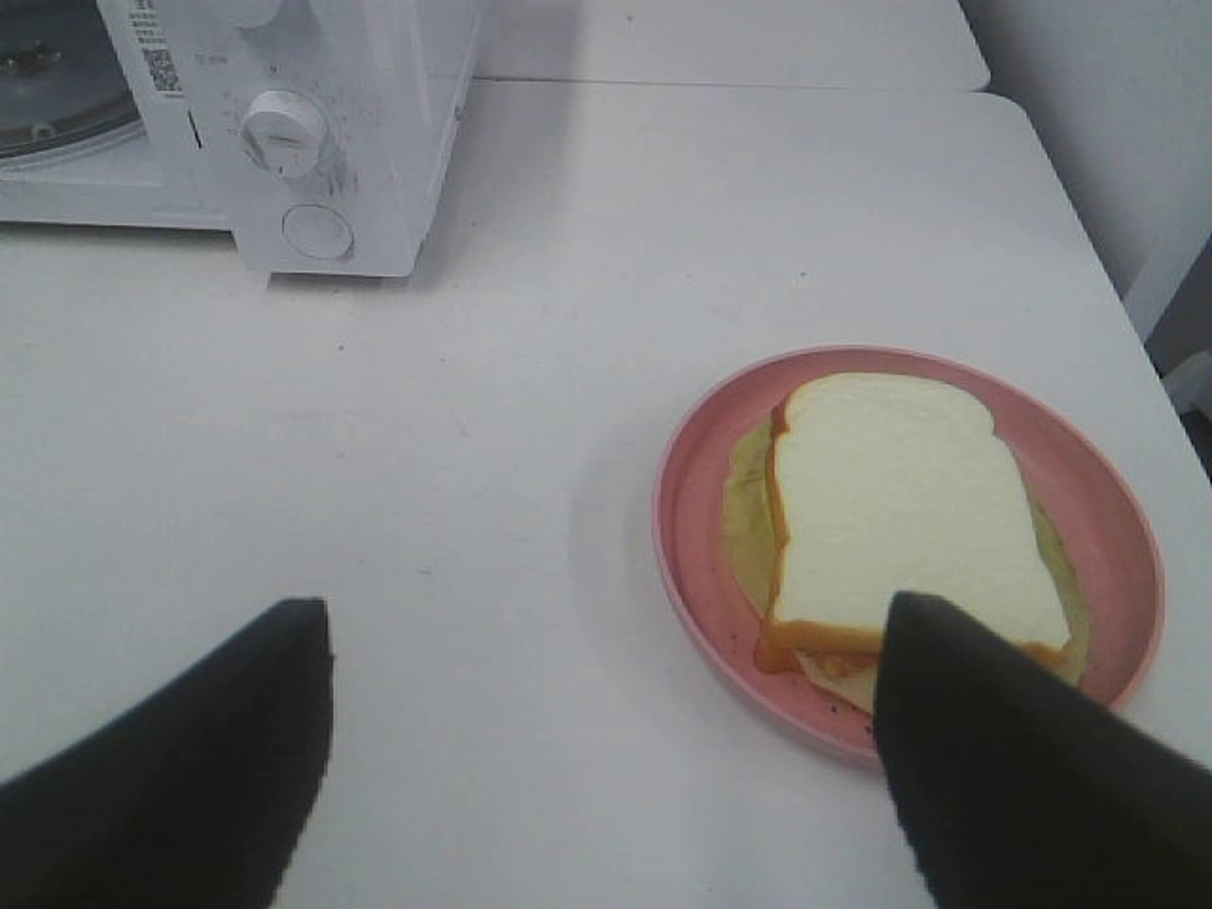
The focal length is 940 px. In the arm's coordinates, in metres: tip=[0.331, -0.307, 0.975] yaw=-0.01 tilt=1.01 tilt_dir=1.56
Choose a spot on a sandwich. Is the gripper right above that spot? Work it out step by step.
Sandwich: at (908, 510)
Where the gripper would land: below the picture
Gap right in the picture ≈ 0.128 m
Gap up in the picture ≈ 0.149 m
Picture right, in the arm's axes = (cos(yaw), sin(yaw)) = (cos(-0.01), sin(-0.01)) = (1.000, -0.010)
Picture up, in the arm's axes = (-sin(yaw), cos(yaw)) = (0.010, 1.000)
Move = gap right × picture right + gap up × picture up = 0.128 × (1.000, -0.010) + 0.149 × (0.010, 1.000) = (0.129, 0.148) m
Goal = tip + move = (0.331, -0.307) + (0.129, 0.148) = (0.460, -0.159) m
Length of the move = √(0.129² + 0.148²) = 0.196 m
Lined up (within 0.02 m)? 0.196 ≥ 0.02, so no
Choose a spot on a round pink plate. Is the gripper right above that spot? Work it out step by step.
Round pink plate: at (701, 538)
Where the gripper would land: below the picture
Gap right in the picture ≈ 0.051 m
Gap up in the picture ≈ 0.162 m
Picture right, in the arm's axes = (cos(yaw), sin(yaw)) = (cos(-0.01), sin(-0.01)) = (1.000, -0.010)
Picture up, in the arm's axes = (-sin(yaw), cos(yaw)) = (0.010, 1.000)
Move = gap right × picture right + gap up × picture up = 0.051 × (1.000, -0.010) + 0.162 × (0.010, 1.000) = (0.053, 0.161) m
Goal = tip + move = (0.331, -0.307) + (0.053, 0.161) = (0.384, -0.146) m
Length of the move = √(0.053² + 0.161²) = 0.169 m
Lined up (within 0.02 m)? 0.169 ≥ 0.02, so no
